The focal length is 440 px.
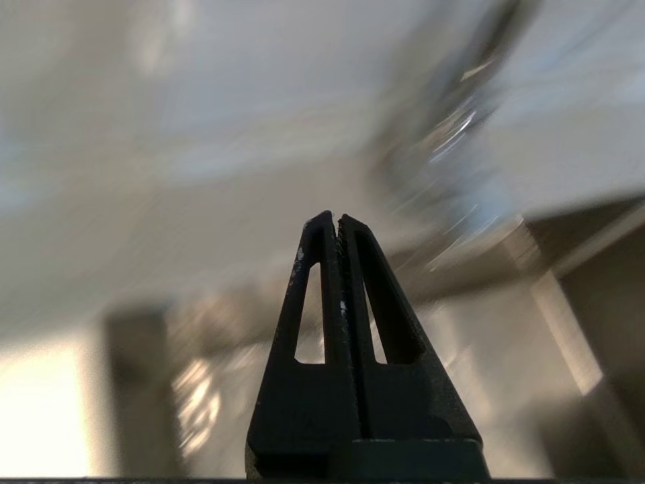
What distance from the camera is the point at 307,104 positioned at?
326 millimetres

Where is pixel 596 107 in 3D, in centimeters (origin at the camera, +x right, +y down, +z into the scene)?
(25.3, -12.4, 41.8)

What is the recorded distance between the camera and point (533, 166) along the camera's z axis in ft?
1.243

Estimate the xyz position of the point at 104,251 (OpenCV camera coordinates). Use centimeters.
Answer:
(-15.4, 0.7, 30.2)

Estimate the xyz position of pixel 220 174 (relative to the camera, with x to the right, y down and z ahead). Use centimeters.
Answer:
(-8.0, -5.3, 33.9)

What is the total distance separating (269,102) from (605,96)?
0.323m

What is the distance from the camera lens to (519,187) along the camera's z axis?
0.368 metres

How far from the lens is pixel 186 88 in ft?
1.035

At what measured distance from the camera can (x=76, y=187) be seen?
31.4 centimetres

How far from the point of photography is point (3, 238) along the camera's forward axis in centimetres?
30.5

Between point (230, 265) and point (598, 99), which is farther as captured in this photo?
point (598, 99)

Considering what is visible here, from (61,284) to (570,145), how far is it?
0.424 m

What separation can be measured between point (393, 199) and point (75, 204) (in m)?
0.239

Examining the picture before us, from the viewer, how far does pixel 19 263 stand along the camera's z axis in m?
0.296

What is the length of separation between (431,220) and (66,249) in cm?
27.0

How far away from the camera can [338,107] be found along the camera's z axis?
0.336m

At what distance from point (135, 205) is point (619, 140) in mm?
417

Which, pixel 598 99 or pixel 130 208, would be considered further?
pixel 598 99

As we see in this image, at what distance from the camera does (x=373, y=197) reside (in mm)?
349

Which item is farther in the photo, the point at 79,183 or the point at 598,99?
the point at 598,99

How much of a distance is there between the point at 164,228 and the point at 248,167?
80 mm
